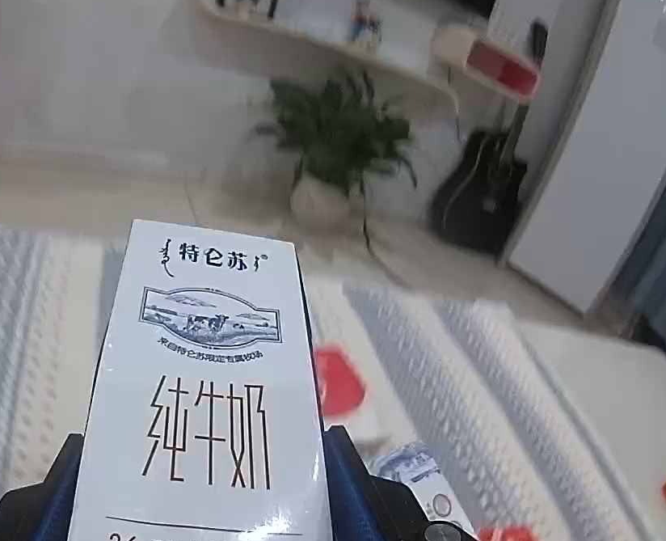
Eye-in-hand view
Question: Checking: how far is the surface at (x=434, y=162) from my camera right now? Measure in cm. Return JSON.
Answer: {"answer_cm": 194}

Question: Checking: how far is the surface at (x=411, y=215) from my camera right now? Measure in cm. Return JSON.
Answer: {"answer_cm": 204}

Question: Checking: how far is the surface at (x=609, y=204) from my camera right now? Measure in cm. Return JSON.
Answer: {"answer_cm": 177}

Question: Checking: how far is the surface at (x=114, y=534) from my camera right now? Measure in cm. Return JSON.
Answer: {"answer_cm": 8}

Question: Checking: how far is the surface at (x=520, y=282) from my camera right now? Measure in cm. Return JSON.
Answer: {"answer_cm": 209}

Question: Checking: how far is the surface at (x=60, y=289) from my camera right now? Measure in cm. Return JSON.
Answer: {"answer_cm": 34}

